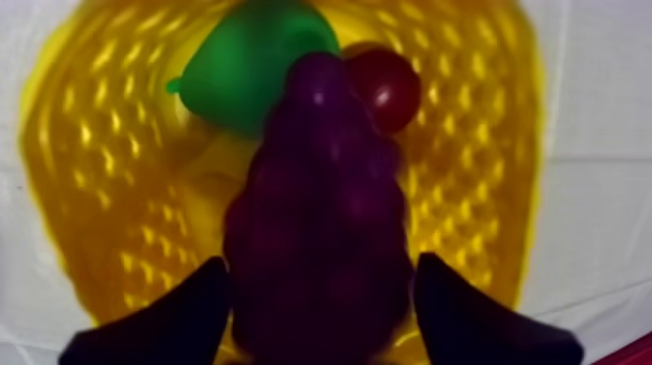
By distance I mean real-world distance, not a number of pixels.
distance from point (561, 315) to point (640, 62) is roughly 254 mm
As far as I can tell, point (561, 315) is 318 mm from the camera.
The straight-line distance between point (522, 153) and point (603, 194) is 206 mm.
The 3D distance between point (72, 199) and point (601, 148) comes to 342 mm.
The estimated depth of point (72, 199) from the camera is 110 mm.
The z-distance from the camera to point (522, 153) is 139 mm.
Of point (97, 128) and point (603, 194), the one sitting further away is point (603, 194).
